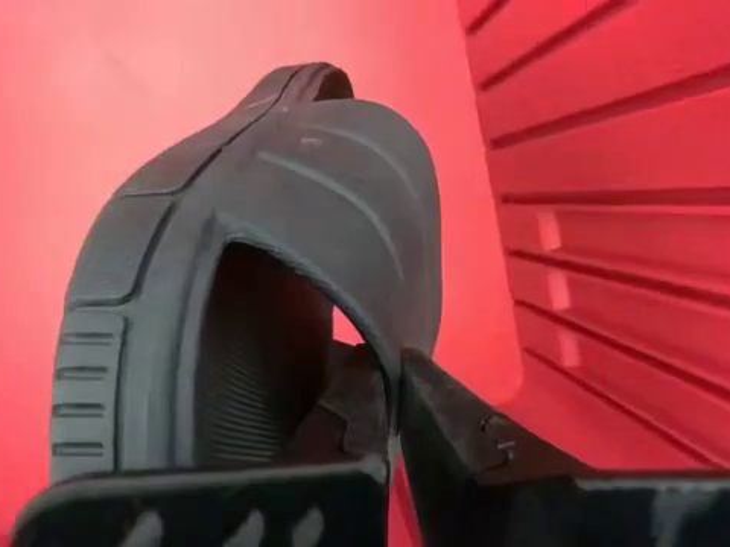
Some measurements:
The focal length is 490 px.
**Please report the distance between the lens and the point at (x=727, y=322). Give it in cm.**
approx. 16.3 cm

**Depth reading at the point at (x=171, y=281), in cm?**
approx. 8.6 cm

**From the camera, how far is the point at (x=683, y=301), in cm?**
approx. 17.9 cm

**In this picture, how far from the camera is the point at (x=504, y=502), in cm?**
approx. 5.0 cm

